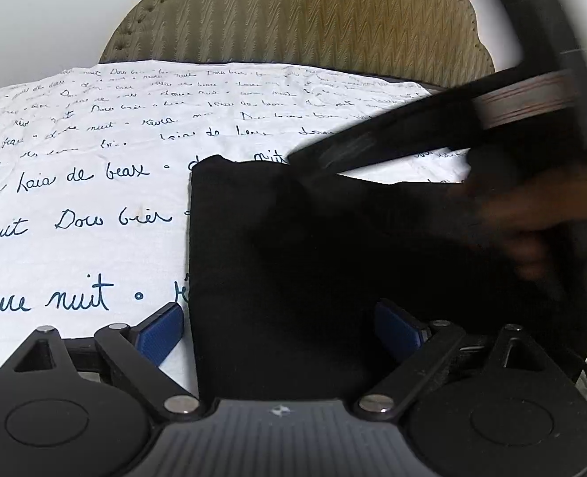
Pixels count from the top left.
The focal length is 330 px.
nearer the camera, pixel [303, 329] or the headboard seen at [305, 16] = pixel [303, 329]
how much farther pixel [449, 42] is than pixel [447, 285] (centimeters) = 117.3
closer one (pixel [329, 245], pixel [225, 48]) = pixel [329, 245]
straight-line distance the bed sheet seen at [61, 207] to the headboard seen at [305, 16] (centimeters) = 113.8
